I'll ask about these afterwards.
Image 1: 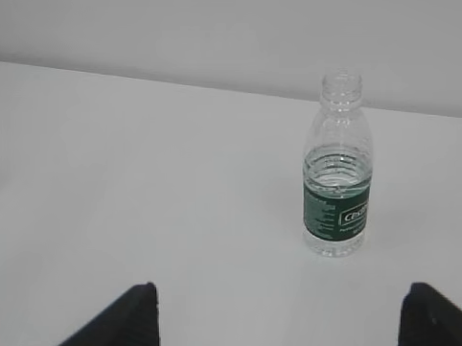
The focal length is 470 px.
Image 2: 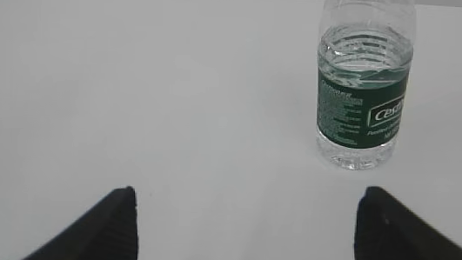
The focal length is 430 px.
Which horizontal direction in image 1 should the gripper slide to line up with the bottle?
right
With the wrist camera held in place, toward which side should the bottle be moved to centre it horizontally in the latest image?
left
